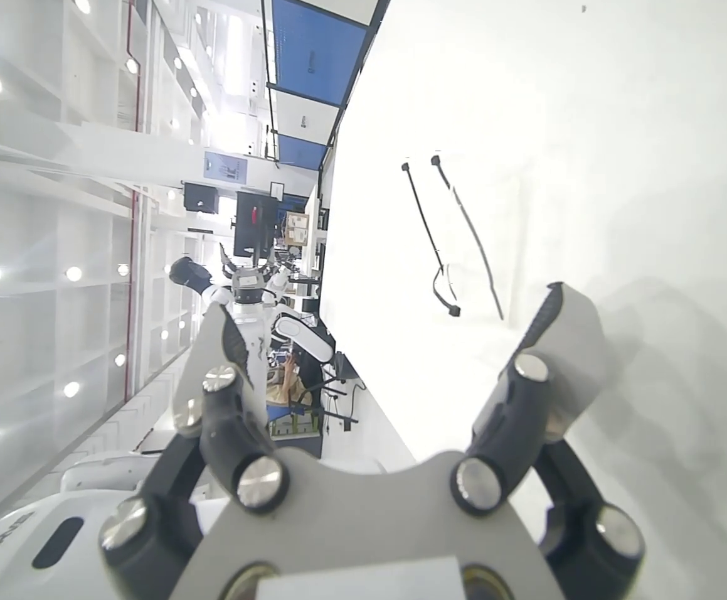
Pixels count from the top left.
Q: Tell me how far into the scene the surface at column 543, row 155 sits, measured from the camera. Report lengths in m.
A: 0.135 m
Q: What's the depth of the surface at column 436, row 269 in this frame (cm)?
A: 23.3 cm
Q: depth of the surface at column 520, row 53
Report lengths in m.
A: 0.154 m
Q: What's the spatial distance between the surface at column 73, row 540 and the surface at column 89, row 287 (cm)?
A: 677.9 cm
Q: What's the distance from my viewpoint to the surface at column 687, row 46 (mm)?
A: 82 mm
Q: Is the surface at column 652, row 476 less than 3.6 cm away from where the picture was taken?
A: no
